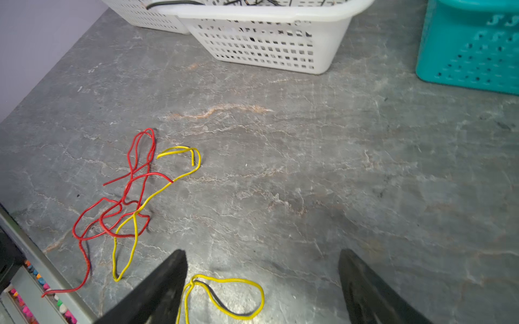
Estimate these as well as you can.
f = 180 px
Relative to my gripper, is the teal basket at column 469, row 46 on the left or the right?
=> The teal basket at column 469, row 46? right.
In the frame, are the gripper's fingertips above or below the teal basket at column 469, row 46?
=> The gripper's fingertips appear below the teal basket at column 469, row 46 in the frame.
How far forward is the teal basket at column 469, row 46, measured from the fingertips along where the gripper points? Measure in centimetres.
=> 12.1 centimetres more.
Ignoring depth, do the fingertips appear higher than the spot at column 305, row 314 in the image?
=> Yes.
